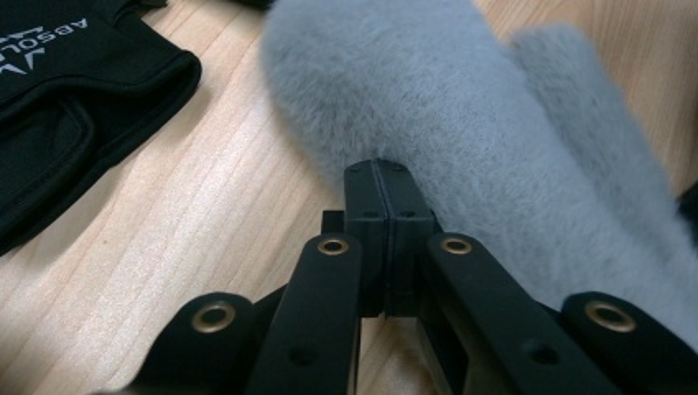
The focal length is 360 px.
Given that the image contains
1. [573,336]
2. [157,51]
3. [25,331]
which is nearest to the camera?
[573,336]

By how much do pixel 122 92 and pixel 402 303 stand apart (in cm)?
10.4

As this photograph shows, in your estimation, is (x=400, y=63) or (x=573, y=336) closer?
(x=573, y=336)

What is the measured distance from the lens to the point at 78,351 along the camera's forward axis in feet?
0.324

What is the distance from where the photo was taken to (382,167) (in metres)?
0.105

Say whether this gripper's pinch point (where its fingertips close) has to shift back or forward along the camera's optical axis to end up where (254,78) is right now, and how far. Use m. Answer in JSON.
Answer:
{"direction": "forward", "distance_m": 0.022}

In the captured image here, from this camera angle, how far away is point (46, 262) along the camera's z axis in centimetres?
10.6

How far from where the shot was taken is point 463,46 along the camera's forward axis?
0.131 m

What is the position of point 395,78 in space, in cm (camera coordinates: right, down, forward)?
(1.6, -4.0, 12.1)

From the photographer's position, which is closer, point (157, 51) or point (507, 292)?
point (507, 292)

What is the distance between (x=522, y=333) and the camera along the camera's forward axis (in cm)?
5.2

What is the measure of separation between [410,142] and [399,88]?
0.019m

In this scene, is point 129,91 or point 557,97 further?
point 557,97

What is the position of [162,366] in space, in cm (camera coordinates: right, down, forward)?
(-2.6, 2.4, 5.0)

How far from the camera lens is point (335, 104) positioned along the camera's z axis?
4.63 inches

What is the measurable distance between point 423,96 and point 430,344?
0.075 meters

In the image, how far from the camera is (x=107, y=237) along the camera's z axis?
110 mm

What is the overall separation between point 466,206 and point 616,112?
3.05 inches

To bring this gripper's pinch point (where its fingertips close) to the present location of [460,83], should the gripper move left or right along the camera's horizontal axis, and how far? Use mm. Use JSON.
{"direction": "right", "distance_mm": 28}

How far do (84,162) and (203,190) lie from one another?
3.6 centimetres

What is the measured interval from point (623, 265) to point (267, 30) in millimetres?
143

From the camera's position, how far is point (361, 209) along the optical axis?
3.26 inches

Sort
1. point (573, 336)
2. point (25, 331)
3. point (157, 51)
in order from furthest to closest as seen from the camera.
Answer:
point (157, 51), point (25, 331), point (573, 336)

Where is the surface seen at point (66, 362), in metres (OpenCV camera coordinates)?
(-0.078, 0.045, 0.098)

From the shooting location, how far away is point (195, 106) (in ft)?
0.421

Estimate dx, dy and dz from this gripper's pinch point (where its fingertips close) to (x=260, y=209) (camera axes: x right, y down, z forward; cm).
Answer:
(-3.9, 0.2, 0.6)

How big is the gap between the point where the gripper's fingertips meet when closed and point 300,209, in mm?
27
